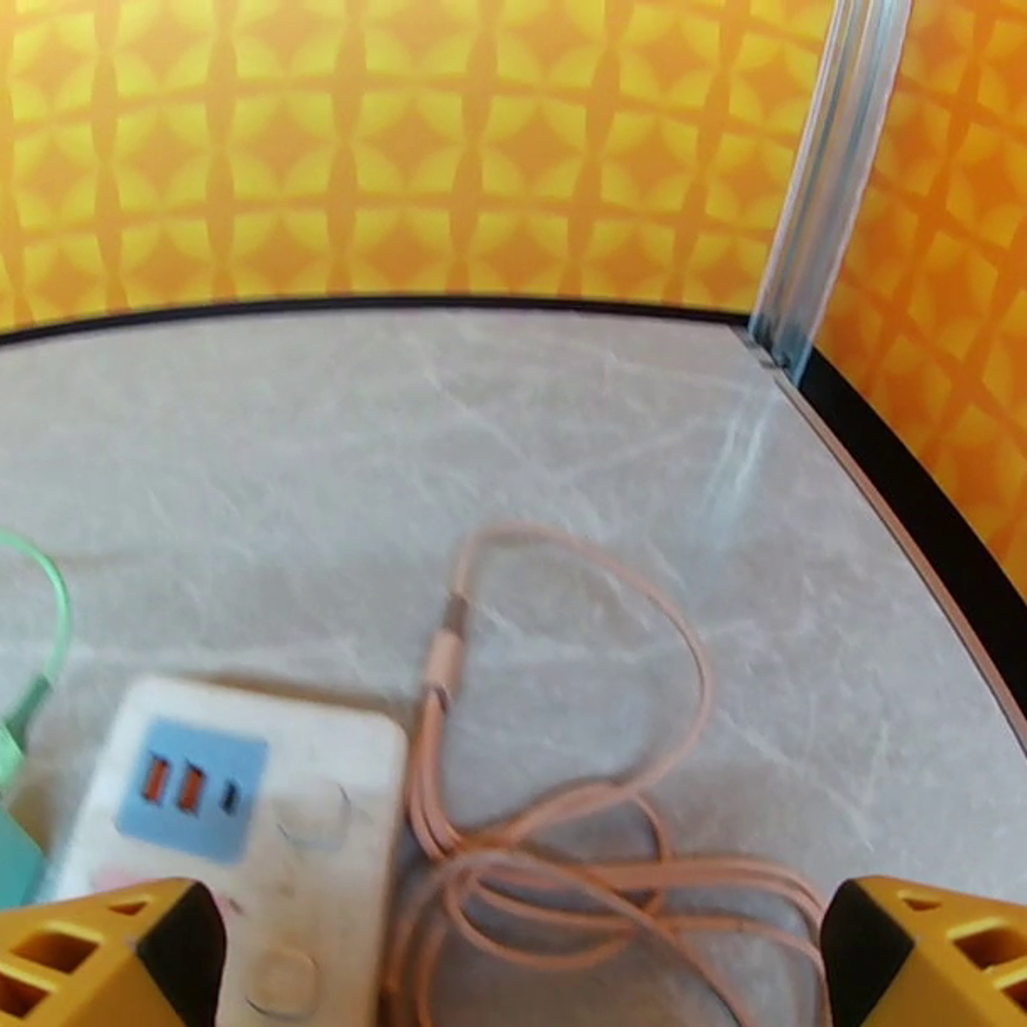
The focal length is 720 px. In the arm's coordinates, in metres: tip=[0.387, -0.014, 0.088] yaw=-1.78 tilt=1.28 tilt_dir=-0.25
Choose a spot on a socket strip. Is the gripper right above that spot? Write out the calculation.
Socket strip: at (262, 796)
Where the gripper would land: (484, 999)
Offset right in the picture ≈ -0.055 m
Offset up in the picture ≈ 0.037 m
Picture right, in the arm's axes = (cos(yaw), sin(yaw)) = (cos(-1.78), sin(-1.78)) = (-0.208, -0.978)
Picture up, in the arm's axes = (-sin(yaw), cos(yaw)) = (0.978, -0.208)
Move = offset right × picture right + offset up × picture up = -0.055 × (-0.208, -0.978) + 0.037 × (0.978, -0.208) = (0.048, 0.046) m
Goal = tip + move = (0.387, -0.014) + (0.048, 0.046) = (0.435, 0.032) m
Length of the move = √(0.048² + 0.046²) = 0.066 m
Lined up (within 0.02 m)? 0.066 ≥ 0.02, so no
